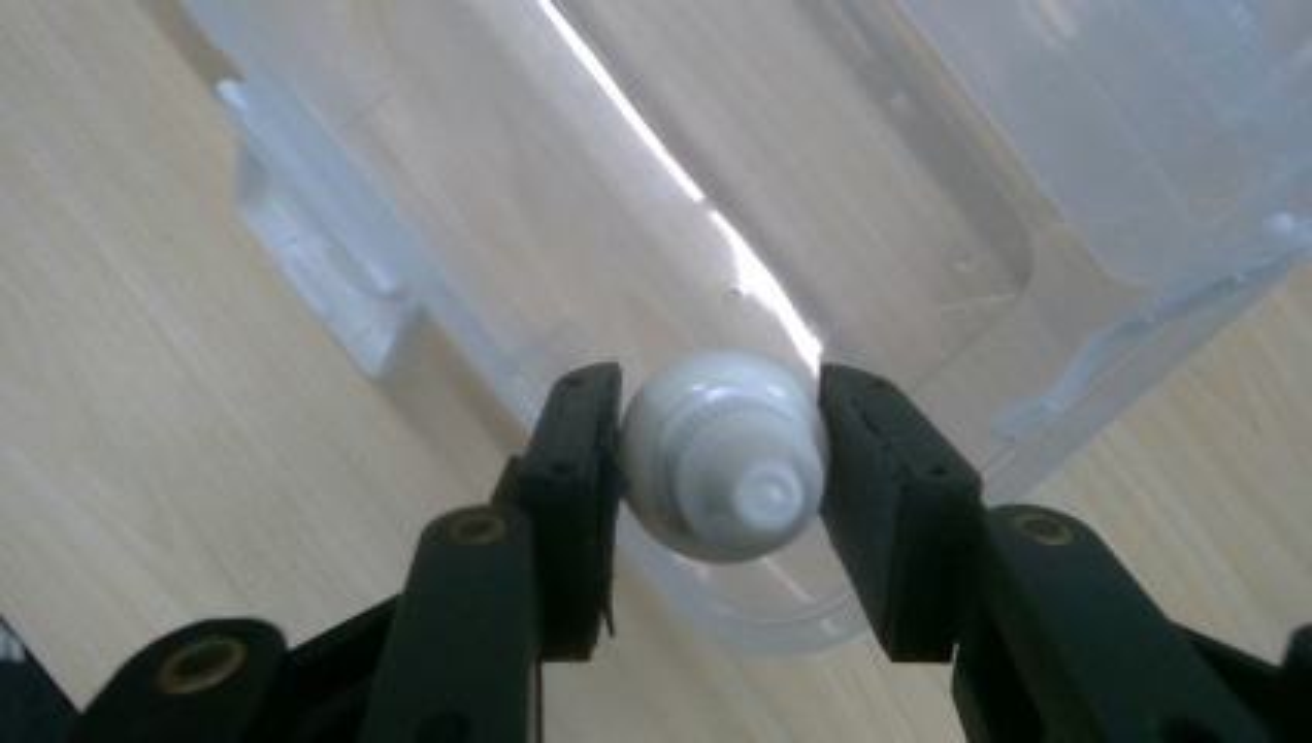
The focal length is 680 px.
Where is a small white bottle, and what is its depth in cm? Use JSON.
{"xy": [722, 431], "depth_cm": 8.1}
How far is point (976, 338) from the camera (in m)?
0.26
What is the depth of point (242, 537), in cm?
25.0
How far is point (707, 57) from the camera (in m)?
0.26
